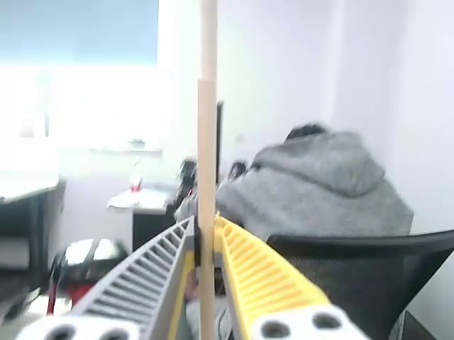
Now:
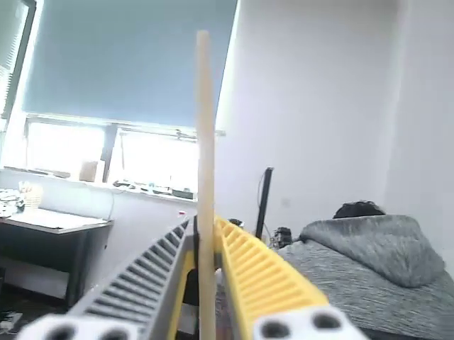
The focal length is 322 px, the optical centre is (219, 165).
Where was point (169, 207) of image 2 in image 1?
[123, 160]
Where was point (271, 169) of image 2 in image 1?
[221, 103]
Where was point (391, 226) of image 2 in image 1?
[335, 143]
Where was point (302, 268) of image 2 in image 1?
[257, 194]
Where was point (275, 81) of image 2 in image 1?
[215, 11]
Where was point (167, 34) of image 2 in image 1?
out of view
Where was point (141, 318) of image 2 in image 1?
on the gripper
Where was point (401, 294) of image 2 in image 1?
[347, 203]
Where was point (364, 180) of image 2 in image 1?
[311, 107]
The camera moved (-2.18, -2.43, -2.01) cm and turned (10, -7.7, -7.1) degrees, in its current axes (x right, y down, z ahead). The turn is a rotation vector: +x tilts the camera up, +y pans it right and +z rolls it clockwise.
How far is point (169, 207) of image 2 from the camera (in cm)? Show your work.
Match in image 1: (123, 160)
Lens distortion: small
Corrected for the turn = (123, 160) rotated by (-10, 7.7, 7.1) degrees = (166, 207)
Shift in x = 166 - 169 = -3 px, too small to triangulate
Depth: about 246.1 cm
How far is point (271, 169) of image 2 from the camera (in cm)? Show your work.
Match in image 1: (221, 103)
Lens distortion: small
Corrected for the turn = (221, 103) rotated by (-10, 7.7, 7.1) degrees = (268, 163)
Shift in y = 163 - 169 = -6 px, too small to triangulate
Depth: about 232.1 cm
